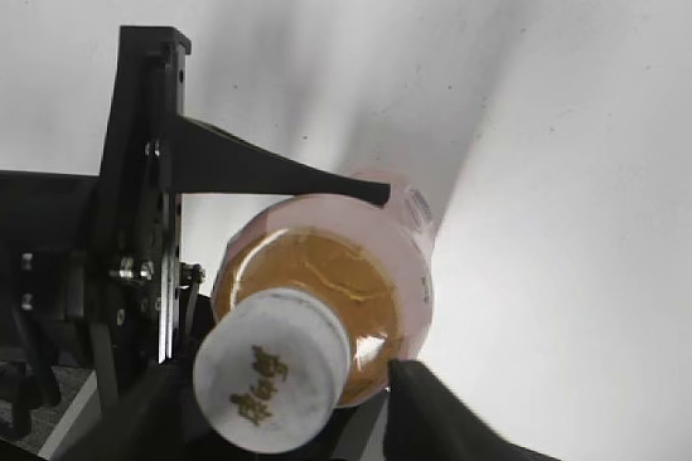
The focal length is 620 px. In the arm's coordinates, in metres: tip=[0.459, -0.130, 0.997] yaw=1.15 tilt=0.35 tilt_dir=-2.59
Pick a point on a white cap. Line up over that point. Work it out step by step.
White cap: at (270, 368)
Where the gripper would land: (285, 408)
Offset right in the picture ≈ -0.003 m
Offset up in the picture ≈ 0.007 m
Picture right, in the arm's axes = (cos(yaw), sin(yaw)) = (cos(1.15), sin(1.15)) = (0.408, 0.913)
Picture up, in the arm's axes = (-sin(yaw), cos(yaw)) = (-0.913, 0.408)
Move = offset right × picture right + offset up × picture up = -0.003 × (0.408, 0.913) + 0.007 × (-0.913, 0.408) = (-0.008, 0.000) m
New position = tip + move = (0.459, -0.130) + (-0.008, 0.000) = (0.451, -0.130) m
Length of the move = √((-0.008)² + 0.000²) = 0.008 m
Lined up already (within 0.02 m)? 0.008 < 0.02, so yes
